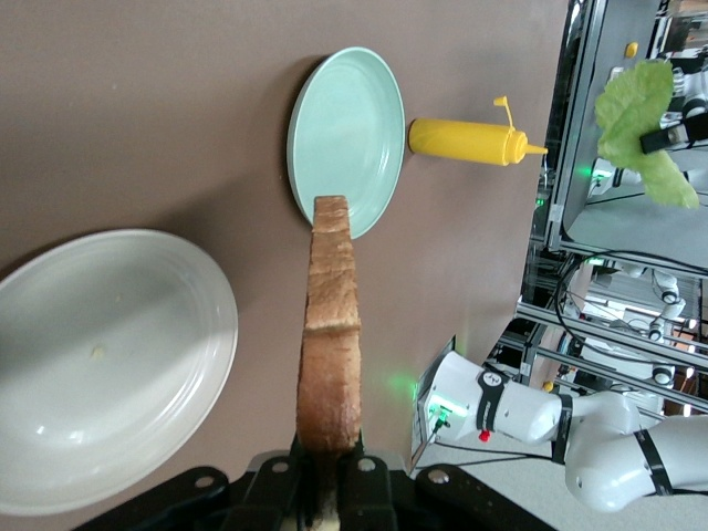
Ignore everything else; how wide is the bread at (330, 356)? Give it in m. Digits only. -> 0.016
How far is the blue plate at (347, 122) located from the bread at (330, 356)? Give it in m. Digits only. -> 0.390
Can you tell me which is farther away, the blue plate at (347, 122) or the bread at (330, 356)? -> blue plate
